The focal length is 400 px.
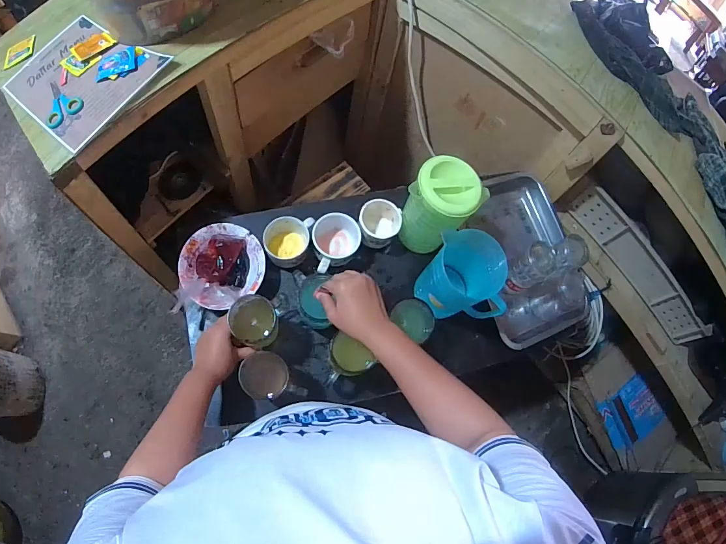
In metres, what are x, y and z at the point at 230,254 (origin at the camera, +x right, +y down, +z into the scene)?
(-0.237, -0.031, 0.693)

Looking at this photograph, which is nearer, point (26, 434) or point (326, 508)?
point (326, 508)

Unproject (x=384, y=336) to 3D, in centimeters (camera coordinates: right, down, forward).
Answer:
(3.1, 8.7, 53.8)

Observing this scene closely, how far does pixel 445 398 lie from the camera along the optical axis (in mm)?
487

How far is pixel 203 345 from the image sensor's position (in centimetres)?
59.2

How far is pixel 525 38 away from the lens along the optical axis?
2.125ft

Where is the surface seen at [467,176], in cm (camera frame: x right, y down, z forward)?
(17.6, -15.3, 63.4)

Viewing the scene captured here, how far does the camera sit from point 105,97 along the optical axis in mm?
473

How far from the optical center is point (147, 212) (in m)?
0.761

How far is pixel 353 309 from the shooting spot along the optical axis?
54.7cm

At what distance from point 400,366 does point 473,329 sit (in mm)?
300

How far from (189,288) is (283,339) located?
7.76 inches

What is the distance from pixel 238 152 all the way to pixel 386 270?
15.74 inches

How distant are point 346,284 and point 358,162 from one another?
87.8cm

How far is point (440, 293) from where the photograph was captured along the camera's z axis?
0.661 metres

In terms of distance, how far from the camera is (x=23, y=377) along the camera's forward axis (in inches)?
43.08

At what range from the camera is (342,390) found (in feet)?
2.306

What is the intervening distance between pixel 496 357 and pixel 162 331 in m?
1.210

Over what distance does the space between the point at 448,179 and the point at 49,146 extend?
625 mm
